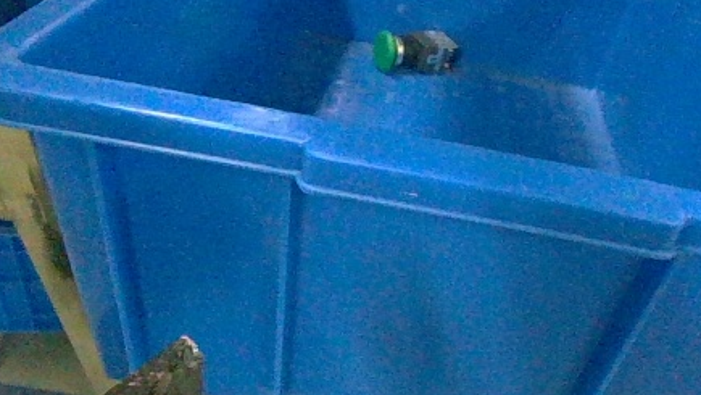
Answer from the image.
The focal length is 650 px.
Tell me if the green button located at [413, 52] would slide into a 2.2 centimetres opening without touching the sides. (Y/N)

N

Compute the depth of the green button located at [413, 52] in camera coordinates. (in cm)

61.6 centimetres

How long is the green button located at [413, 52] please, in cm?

8.3 centimetres

